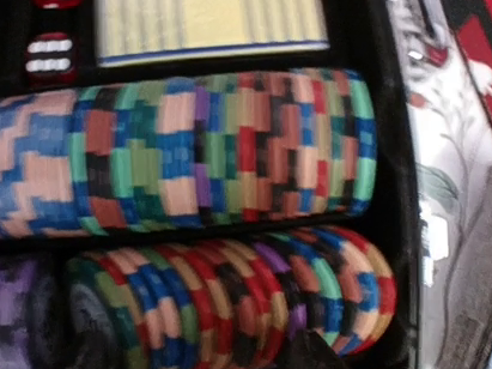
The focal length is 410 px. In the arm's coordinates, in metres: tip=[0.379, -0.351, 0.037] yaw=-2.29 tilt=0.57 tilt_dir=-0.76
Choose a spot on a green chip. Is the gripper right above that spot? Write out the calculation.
Green chip: pixel (98, 304)
Spot straight below the gripper: (198, 351)
Gap right in the picture ≈ -0.025 m
Gap up in the picture ≈ 0.012 m
Picture right, in the arm's axes = (cos(yaw), sin(yaw)) = (cos(-2.29), sin(-2.29)) = (-0.659, -0.752)
Picture up, in the arm's axes = (-sin(yaw), cos(yaw)) = (0.752, -0.659)
Move = gap right * picture right + gap up * picture up = -0.025 * (-0.659, -0.752) + 0.012 * (0.752, -0.659) = (0.025, 0.011) m
Target = tip + move = (0.379, -0.351) + (0.025, 0.011) = (0.404, -0.340) m
Length of the move = sqrt(0.025^2 + 0.011^2) = 0.027 m
Lined up (within 0.02 m)? 0.027 >= 0.02, so no
